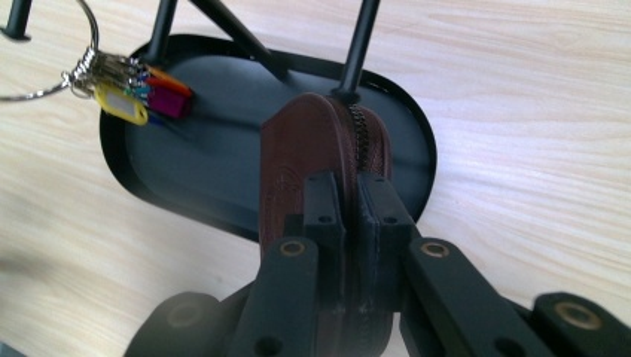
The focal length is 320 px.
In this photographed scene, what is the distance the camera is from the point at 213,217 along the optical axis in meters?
0.295

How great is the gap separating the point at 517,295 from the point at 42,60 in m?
0.511

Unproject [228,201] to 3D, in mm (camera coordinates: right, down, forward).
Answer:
(-78, 21, 293)

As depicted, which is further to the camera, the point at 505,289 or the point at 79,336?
the point at 79,336

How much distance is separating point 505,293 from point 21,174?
48.3 cm

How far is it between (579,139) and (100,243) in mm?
429

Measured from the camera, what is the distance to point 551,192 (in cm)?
23.9

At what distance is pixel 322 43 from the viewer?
0.934 feet

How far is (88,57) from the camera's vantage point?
21.4 centimetres

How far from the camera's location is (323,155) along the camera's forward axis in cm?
13.4

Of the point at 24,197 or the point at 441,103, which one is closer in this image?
the point at 441,103

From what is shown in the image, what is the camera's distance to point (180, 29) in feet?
1.044

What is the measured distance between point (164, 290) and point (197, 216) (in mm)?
78

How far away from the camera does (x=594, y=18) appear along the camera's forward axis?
239 mm

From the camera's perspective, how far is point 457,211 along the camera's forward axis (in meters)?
0.252

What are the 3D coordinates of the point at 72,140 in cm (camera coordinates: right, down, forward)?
(-25.5, -3.9, 33.6)

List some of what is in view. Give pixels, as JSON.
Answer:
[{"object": "brown zip pouch", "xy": [320, 149]}]

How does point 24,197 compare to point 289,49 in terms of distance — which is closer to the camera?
point 289,49
